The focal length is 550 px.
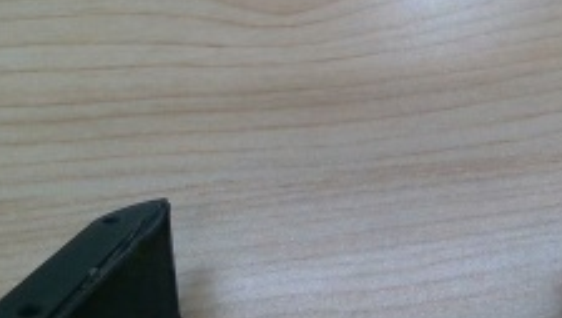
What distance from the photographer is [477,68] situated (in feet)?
0.414

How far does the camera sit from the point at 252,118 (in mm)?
125

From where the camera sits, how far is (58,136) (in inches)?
5.02

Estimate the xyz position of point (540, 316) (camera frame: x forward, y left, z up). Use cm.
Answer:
(9.3, -4.8, -2.9)

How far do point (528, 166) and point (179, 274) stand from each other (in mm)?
75

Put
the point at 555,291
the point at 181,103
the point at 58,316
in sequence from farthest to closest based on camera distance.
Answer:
the point at 181,103, the point at 555,291, the point at 58,316

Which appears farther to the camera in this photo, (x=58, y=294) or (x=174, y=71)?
(x=174, y=71)

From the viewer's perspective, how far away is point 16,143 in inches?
5.03

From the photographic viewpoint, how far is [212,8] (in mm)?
145

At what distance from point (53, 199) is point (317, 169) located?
2.16 inches

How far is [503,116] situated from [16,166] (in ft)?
0.351

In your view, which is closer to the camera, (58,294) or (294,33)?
(58,294)

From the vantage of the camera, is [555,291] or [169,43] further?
[169,43]

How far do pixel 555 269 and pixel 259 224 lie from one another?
59 millimetres

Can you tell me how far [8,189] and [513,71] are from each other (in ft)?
0.377

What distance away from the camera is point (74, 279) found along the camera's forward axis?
0.070 metres

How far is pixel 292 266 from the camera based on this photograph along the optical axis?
4.12 inches

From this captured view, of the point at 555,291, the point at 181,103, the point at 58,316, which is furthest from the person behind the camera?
the point at 181,103

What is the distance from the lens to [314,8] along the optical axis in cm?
14.2

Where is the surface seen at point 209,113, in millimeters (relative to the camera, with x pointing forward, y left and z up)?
(127, 16, 10)

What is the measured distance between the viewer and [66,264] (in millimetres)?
73

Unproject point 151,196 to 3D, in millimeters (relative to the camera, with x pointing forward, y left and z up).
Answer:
(117, 26, -8)
